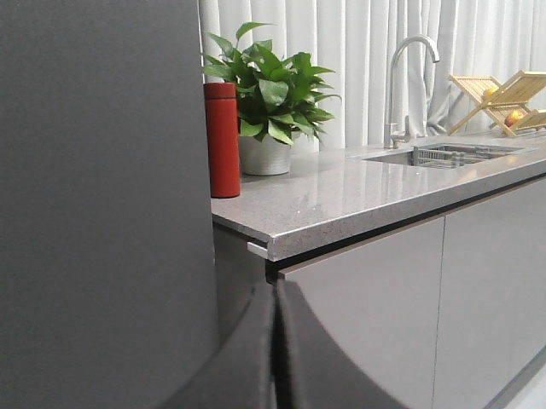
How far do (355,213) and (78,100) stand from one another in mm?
503

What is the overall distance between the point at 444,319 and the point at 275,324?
3.654 ft

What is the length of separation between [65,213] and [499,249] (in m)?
1.164

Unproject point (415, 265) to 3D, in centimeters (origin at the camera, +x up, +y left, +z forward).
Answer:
(-15.6, -31.1, 93.6)

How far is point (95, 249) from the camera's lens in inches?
18.69

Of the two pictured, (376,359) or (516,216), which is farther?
(516,216)

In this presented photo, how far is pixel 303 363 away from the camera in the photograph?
0.245 ft

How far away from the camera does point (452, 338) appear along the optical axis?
3.680ft

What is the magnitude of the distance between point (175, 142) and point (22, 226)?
0.620 ft

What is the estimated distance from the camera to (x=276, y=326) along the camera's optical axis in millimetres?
90

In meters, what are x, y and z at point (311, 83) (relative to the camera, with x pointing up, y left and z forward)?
(0.304, -0.096, 1.126)

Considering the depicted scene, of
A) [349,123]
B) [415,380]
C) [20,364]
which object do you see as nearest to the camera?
[20,364]

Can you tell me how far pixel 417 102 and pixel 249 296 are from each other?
1.498 m

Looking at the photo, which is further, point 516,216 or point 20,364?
point 516,216

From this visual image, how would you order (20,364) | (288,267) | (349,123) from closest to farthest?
(20,364) → (288,267) → (349,123)

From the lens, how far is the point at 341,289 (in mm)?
775

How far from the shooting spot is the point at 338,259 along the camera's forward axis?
0.753 m

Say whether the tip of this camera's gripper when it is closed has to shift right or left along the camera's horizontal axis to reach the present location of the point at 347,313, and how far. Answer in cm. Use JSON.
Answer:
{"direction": "right", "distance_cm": 13.6}

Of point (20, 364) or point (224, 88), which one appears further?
point (224, 88)

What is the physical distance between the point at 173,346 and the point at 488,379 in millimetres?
1190

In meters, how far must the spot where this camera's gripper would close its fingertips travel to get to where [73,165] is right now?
0.390

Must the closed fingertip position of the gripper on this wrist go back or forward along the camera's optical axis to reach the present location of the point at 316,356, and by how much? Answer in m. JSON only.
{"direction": "back", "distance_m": 0.040}

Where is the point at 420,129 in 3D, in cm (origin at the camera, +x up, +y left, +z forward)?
(31.4, -67.7, 197.5)

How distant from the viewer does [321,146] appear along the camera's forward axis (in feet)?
5.306

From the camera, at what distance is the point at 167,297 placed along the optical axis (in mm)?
553

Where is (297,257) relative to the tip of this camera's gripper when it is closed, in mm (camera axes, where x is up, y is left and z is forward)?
(-74, -35, 591)

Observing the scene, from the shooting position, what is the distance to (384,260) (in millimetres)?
852
